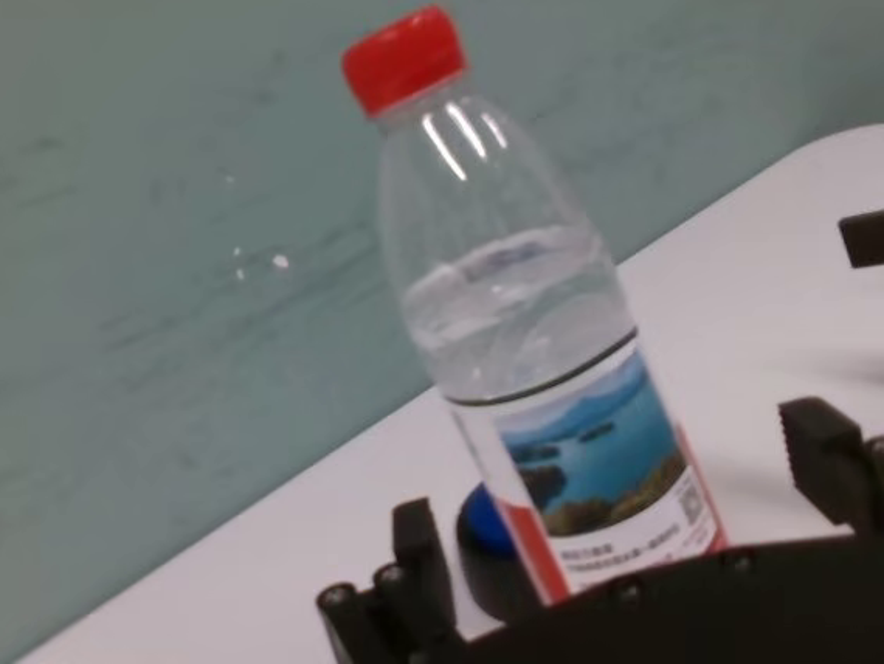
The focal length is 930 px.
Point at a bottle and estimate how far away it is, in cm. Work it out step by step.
Location: (503, 276)
Edges: (415, 342), (611, 261)
Span in the image = sqrt((611 - 415)^2 + (342 - 261)^2) = 212 px
Real span: about 5.9 cm
Depth = focal length * real span / span in the image = 930 * 5.9 / 212 = 25.9 cm
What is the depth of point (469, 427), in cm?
27.0
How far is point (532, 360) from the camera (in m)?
0.25
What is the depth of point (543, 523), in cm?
27.0
